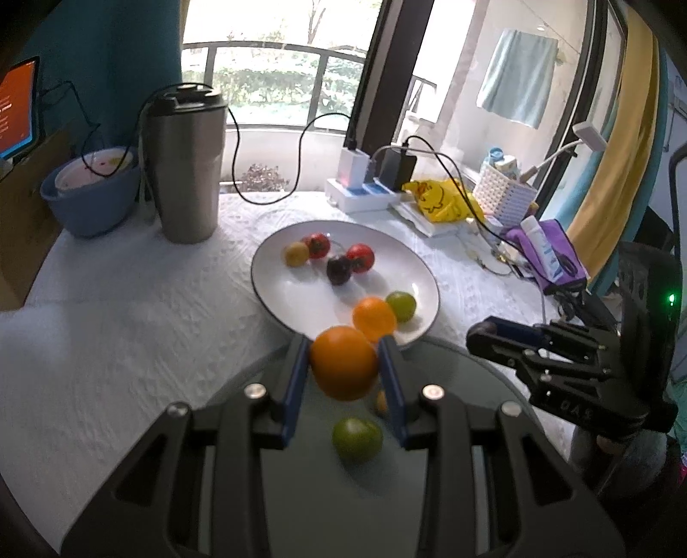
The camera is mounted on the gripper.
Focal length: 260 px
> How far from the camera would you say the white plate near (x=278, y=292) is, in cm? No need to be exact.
Relative to the camera, the white plate near (x=278, y=292) sits at a depth of 23 centimetres.
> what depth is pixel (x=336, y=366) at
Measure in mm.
The distance from the camera to pixel (x=336, y=366) is 109 millimetres.
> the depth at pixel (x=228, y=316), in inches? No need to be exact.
Relative to the camera, pixel (x=228, y=316) sits at a depth of 8 inches.
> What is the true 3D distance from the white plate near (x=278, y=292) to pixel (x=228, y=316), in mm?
The estimated distance from pixel (x=228, y=316) to the white plate near (x=278, y=292) is 51 millimetres.
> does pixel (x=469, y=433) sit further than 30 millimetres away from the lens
Yes.
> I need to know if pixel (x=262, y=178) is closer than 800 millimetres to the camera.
No.
